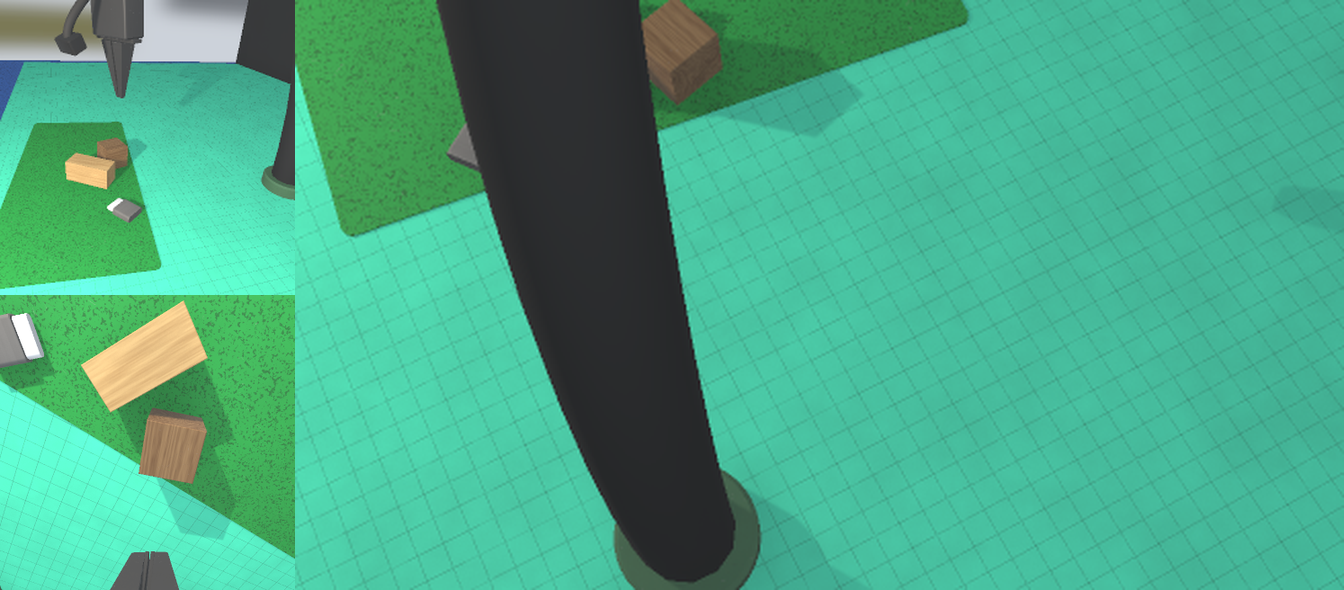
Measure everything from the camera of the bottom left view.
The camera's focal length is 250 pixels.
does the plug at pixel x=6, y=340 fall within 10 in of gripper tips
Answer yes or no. Yes
